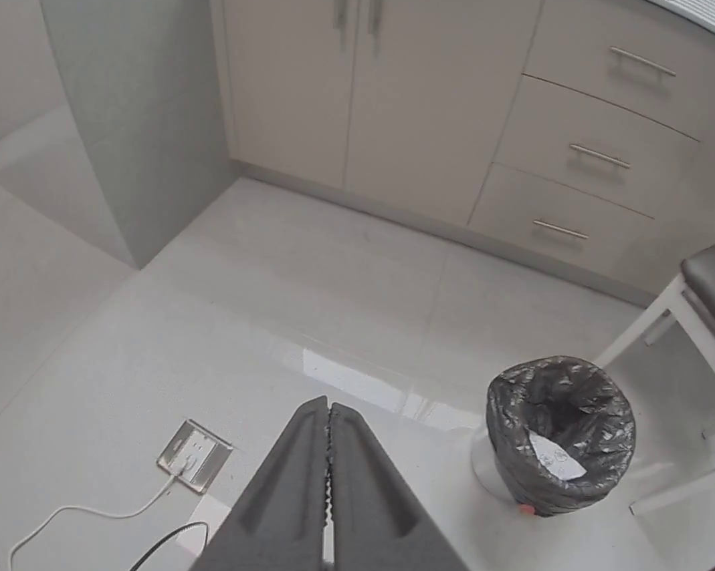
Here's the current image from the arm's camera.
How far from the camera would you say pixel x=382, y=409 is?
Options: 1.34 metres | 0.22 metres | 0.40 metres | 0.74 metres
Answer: 0.74 metres
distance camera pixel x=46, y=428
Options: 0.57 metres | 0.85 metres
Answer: 0.57 metres
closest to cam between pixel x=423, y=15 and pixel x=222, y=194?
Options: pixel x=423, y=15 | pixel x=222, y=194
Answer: pixel x=423, y=15
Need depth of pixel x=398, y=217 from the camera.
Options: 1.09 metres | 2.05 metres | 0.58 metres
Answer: 1.09 metres
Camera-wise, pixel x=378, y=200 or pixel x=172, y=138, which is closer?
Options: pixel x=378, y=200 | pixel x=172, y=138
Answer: pixel x=172, y=138
